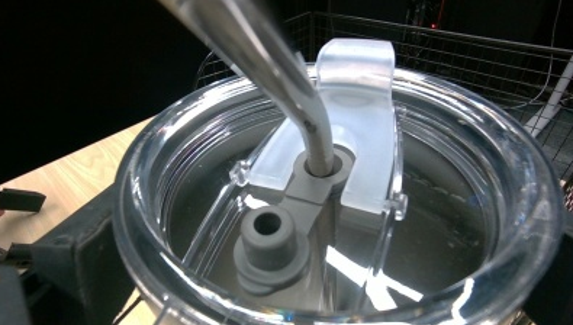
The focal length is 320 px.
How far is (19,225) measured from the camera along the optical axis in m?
0.37

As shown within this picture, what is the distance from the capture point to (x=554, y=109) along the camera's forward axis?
1.60m

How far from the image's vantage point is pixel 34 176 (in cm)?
43.7

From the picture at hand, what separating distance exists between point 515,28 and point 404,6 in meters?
0.51

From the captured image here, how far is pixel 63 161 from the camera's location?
45.9 cm

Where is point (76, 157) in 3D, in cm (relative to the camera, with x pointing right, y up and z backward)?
(-31.5, 0.8, -46.5)

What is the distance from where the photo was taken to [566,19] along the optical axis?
4.852 ft

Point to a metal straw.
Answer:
[267, 54]

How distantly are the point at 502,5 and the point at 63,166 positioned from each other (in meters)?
1.78

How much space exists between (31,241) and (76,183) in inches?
3.64

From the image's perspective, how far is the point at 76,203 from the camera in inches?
15.33

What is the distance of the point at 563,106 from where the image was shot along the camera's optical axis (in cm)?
161.2

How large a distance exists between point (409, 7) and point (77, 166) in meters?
1.79

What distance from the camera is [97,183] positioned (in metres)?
0.41

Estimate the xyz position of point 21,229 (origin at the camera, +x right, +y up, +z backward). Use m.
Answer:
(-0.311, -0.079, -0.362)
